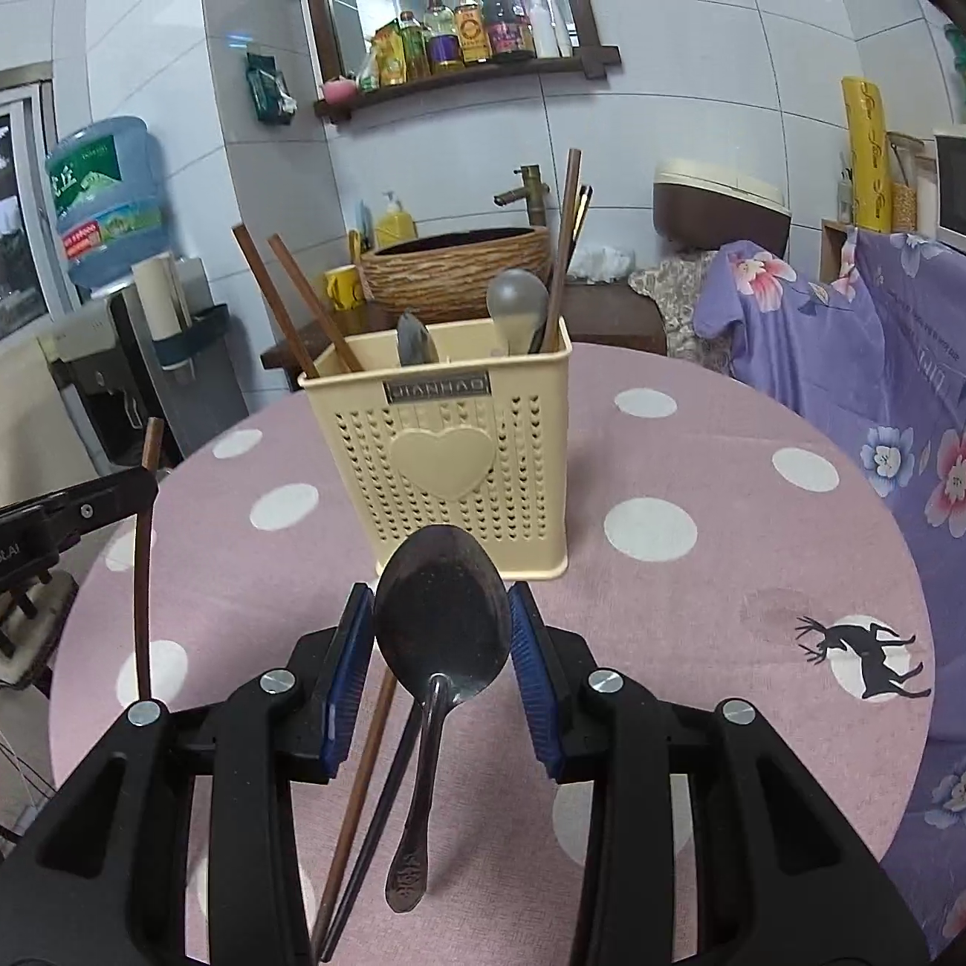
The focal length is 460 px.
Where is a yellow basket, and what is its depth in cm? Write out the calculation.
Position in the image: (461, 441)
Opposite edges: (329, 446), (566, 450)
Apparent size = sqrt((566 - 329)^2 + (450 - 446)^2) = 237 px
Physical size ≈ 13.1 cm
Distance = focal length * physical size / apparent size = 460 * 13.1 / 237 = 25.4 cm
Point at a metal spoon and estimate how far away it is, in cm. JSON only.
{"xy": [441, 608], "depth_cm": 10.9}
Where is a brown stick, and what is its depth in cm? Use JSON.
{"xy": [272, 290], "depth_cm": 21.5}
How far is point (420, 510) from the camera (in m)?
0.280
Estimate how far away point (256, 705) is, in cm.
6.9
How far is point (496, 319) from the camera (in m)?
0.256
